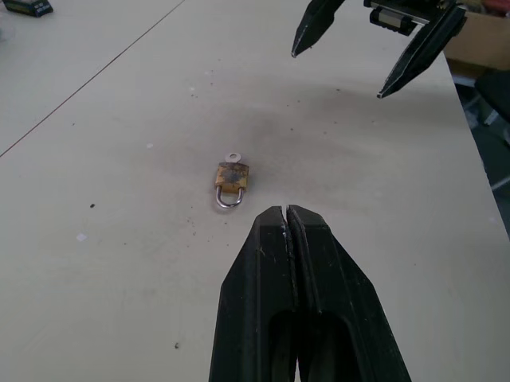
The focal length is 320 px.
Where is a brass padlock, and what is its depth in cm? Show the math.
Pixel: (233, 173)
Edges: (216, 179), (246, 182)
Span in pixels = sqrt((246 - 216)^2 + (182 - 179)^2) = 30 px
Real span ≈ 2.2 cm
Distance from the camera = focal length * real span / span in pixels = 320 * 2.2 / 30 = 23.5 cm
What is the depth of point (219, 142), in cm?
26.7
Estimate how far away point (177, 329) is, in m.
0.166
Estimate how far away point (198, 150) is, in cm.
25.9
